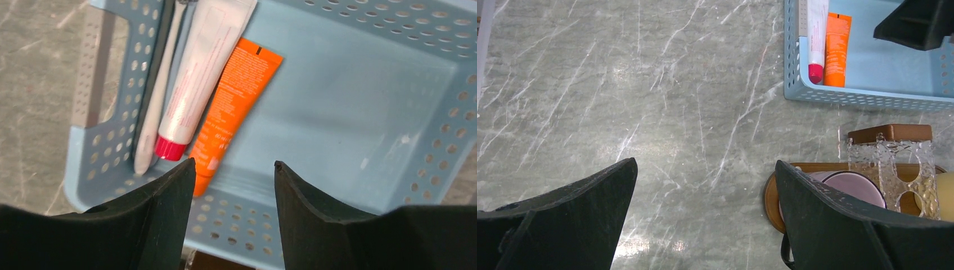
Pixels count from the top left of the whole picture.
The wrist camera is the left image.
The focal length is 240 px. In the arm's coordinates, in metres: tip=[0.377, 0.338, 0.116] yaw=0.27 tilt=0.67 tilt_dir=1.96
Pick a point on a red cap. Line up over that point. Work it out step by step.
Red cap: pixel (170, 149)
Going straight down, the gripper lands at: (246, 132)
Gap right in the picture ~ -0.067 m
Gap up in the picture ~ -0.010 m
Picture right, in the arm's axes = (cos(yaw), sin(yaw)) = (cos(0.27), sin(0.27)) = (0.964, 0.267)
Picture up, in the arm's axes = (-sin(yaw), cos(yaw)) = (-0.267, 0.964)
Move = gap right * picture right + gap up * picture up = -0.067 * (0.964, 0.267) + (-0.010) * (-0.267, 0.964) = (-0.062, -0.028) m
Goal = tip + move = (0.377, 0.338) + (-0.062, -0.028) = (0.315, 0.310) m
Length of the move = sqrt((-0.062)**2 + (-0.028)**2) = 0.068 m
Lined up to begin with (within 0.02 m)? 0.068 >= 0.02, so no
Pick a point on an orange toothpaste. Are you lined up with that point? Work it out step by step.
Orange toothpaste: pixel (236, 107)
Going straight down, the gripper lands at: (246, 132)
Gap right in the picture ~ -0.007 m
Gap up in the picture ~ 0.028 m
Picture right, in the arm's axes = (cos(yaw), sin(yaw)) = (cos(0.27), sin(0.27)) = (0.964, 0.267)
Picture up, in the arm's axes = (-sin(yaw), cos(yaw)) = (-0.267, 0.964)
Move = gap right * picture right + gap up * picture up = -0.007 * (0.964, 0.267) + 0.028 * (-0.267, 0.964) = (-0.014, 0.025) m
Goal = tip + move = (0.377, 0.338) + (-0.014, 0.025) = (0.363, 0.363) m
Length of the move = sqrt((-0.014)**2 + 0.025**2) = 0.029 m
Lined up (within 0.02 m)? 0.029 >= 0.02, so no
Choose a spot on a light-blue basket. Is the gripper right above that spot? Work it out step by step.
Light-blue basket: pixel (349, 84)
Going straight down, the gripper lands at: (246, 132)
Gap right in the picture ~ 0.096 m
Gap up in the picture ~ 0.048 m
Picture right, in the arm's axes = (cos(yaw), sin(yaw)) = (cos(0.27), sin(0.27)) = (0.964, 0.267)
Picture up, in the arm's axes = (-sin(yaw), cos(yaw)) = (-0.267, 0.964)
Move = gap right * picture right + gap up * picture up = 0.096 * (0.964, 0.267) + 0.048 * (-0.267, 0.964) = (0.080, 0.072) m
Goal = tip + move = (0.377, 0.338) + (0.080, 0.072) = (0.457, 0.410) m
Length of the move = sqrt(0.080**2 + 0.072**2) = 0.108 m
Lined up (within 0.02 m)? 0.108 >= 0.02, so no
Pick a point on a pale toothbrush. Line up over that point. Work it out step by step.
Pale toothbrush: pixel (157, 95)
Going straight down, the gripper lands at: (246, 132)
Gap right in the picture ~ -0.080 m
Gap up in the picture ~ 0.037 m
Picture right, in the arm's axes = (cos(yaw), sin(yaw)) = (cos(0.27), sin(0.27)) = (0.964, 0.267)
Picture up, in the arm's axes = (-sin(yaw), cos(yaw)) = (-0.267, 0.964)
Move = gap right * picture right + gap up * picture up = -0.080 * (0.964, 0.267) + 0.037 * (-0.267, 0.964) = (-0.087, 0.014) m
Goal = tip + move = (0.377, 0.338) + (-0.087, 0.014) = (0.290, 0.352) m
Length of the move = sqrt((-0.087)**2 + 0.014**2) = 0.088 m
Lined up to begin with (within 0.02 m)? 0.088 >= 0.02, so no
